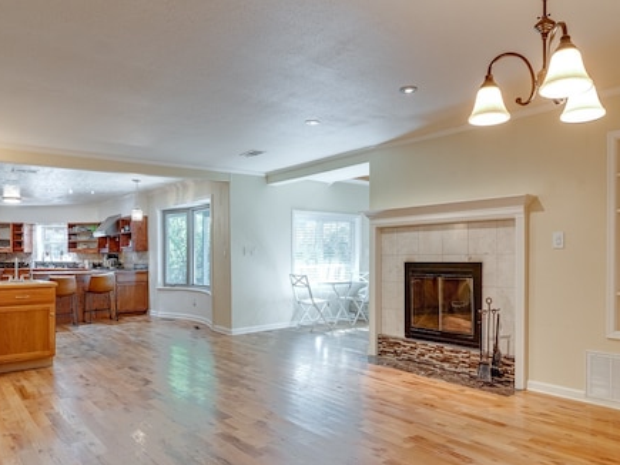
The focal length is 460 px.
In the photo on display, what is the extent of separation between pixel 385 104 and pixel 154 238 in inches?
260

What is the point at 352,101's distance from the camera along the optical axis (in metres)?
3.74

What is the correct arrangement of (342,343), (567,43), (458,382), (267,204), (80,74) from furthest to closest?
(267,204)
(342,343)
(458,382)
(80,74)
(567,43)

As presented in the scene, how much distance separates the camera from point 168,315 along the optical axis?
8.70 meters

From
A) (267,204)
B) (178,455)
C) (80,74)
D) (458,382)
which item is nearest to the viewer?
(178,455)

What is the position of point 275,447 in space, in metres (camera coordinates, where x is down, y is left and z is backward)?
(1.30, 0.20, -2.70)

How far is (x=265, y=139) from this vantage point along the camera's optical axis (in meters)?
4.99

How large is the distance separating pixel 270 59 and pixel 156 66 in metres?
0.76

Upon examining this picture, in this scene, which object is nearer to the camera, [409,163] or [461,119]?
[461,119]

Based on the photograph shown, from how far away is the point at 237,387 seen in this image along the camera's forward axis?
13.1ft

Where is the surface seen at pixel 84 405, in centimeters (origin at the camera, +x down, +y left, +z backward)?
(135, 173, -362)

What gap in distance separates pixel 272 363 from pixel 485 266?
241cm

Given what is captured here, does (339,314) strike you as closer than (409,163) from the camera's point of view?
No

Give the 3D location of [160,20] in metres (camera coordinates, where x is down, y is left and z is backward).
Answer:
(-1.10, 0.77, -2.55)

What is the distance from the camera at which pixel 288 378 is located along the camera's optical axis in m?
4.22

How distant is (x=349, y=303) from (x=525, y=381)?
14.7 ft

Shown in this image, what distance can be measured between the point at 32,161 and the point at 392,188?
4007mm

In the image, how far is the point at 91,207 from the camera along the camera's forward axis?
11.6 meters

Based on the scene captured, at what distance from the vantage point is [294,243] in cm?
745

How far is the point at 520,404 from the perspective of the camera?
11.0 feet

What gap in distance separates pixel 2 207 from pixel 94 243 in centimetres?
236

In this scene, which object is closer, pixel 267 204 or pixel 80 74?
pixel 80 74

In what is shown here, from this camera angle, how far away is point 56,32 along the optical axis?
2.70m
